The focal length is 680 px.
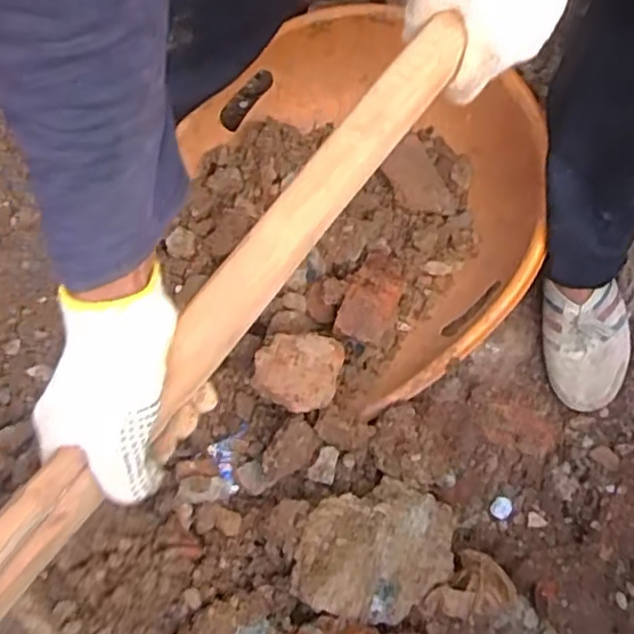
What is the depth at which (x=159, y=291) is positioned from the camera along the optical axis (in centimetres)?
40.0

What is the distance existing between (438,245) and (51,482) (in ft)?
1.827

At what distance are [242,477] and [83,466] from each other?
318 millimetres

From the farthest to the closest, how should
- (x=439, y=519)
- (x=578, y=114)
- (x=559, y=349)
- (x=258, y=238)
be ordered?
(x=559, y=349) > (x=439, y=519) > (x=578, y=114) > (x=258, y=238)

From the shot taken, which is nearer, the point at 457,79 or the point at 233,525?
the point at 457,79

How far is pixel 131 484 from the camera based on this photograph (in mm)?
389

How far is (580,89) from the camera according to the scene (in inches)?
24.08

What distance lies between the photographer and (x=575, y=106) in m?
0.625

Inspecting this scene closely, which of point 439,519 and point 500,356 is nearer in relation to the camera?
point 439,519

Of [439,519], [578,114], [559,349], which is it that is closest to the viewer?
[578,114]

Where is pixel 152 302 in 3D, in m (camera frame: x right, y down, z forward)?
(-0.096, -0.008, 0.397)

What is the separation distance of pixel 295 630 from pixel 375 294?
0.338 meters

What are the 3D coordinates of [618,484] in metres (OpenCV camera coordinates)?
(0.344, 0.191, 0.775)

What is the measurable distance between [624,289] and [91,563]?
25.73 inches

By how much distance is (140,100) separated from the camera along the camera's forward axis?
0.321 metres

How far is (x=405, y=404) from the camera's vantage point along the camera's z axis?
73.4 cm

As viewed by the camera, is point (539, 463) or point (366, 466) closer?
point (366, 466)

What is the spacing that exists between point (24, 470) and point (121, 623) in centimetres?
22.6

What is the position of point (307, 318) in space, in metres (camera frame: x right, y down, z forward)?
(-0.011, 0.002, 0.751)

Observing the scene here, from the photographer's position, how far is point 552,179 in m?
0.679

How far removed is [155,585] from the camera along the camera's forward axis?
23.14 inches

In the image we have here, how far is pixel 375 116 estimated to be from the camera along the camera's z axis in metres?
0.423

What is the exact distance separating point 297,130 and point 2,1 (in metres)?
0.608
